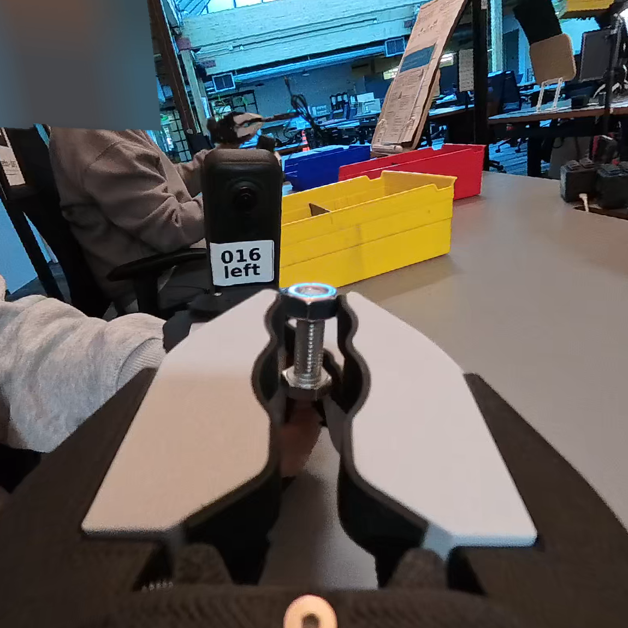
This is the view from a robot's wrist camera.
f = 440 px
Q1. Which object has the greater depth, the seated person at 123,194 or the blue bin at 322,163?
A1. The blue bin is the farther one.

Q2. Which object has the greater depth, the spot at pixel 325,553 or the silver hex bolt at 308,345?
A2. The spot at pixel 325,553 is the farther one.

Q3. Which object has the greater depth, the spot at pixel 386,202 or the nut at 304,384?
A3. The spot at pixel 386,202 is the farther one.

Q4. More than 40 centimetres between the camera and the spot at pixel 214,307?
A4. no

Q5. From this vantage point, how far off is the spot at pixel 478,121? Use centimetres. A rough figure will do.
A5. It's 163 centimetres away.

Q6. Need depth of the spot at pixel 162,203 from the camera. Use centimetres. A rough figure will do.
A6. The depth is 99 centimetres.

